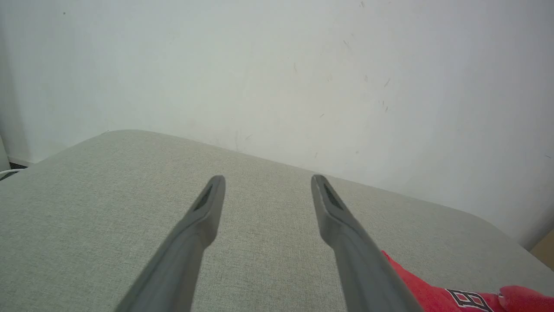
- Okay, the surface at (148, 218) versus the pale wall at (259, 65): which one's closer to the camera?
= surface at (148, 218)
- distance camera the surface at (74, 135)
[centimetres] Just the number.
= 71.8
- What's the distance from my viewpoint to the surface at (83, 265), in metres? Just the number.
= 0.200
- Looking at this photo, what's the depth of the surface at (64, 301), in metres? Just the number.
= 0.173
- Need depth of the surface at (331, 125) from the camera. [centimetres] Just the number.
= 67.4
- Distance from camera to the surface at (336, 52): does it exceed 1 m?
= no
